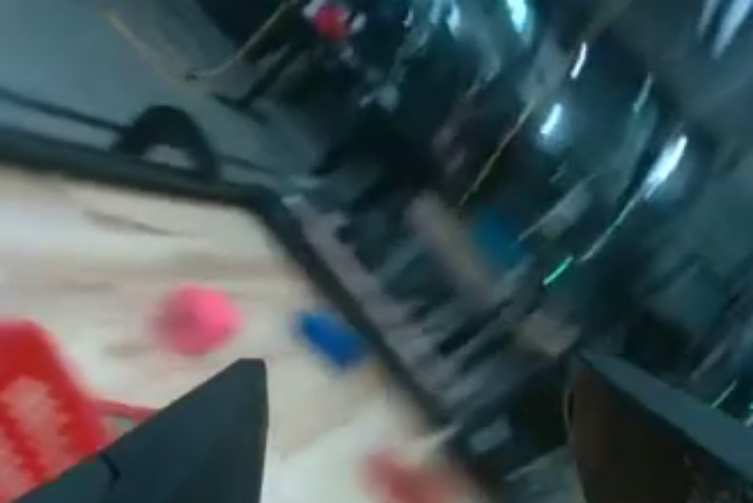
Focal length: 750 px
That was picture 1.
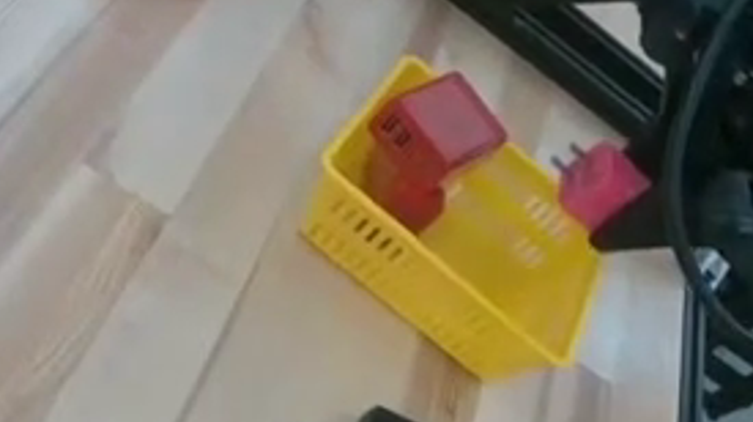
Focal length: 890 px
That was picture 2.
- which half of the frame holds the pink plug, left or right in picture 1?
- left
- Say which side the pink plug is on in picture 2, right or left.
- right
